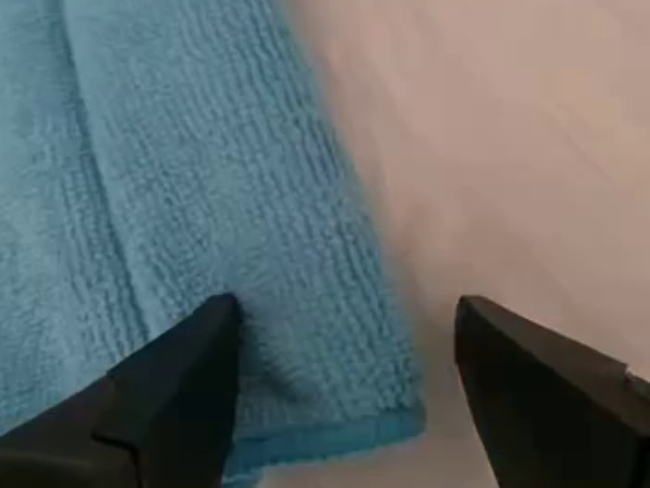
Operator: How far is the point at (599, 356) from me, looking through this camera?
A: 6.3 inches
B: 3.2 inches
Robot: B
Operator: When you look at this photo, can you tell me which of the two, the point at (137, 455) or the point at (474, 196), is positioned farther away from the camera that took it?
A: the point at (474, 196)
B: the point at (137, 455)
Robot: A
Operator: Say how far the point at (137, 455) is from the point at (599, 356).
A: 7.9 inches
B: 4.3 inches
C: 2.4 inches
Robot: C
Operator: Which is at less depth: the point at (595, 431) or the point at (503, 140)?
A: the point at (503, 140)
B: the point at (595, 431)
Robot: B
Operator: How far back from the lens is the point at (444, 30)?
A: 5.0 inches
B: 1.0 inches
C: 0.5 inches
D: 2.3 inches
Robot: A
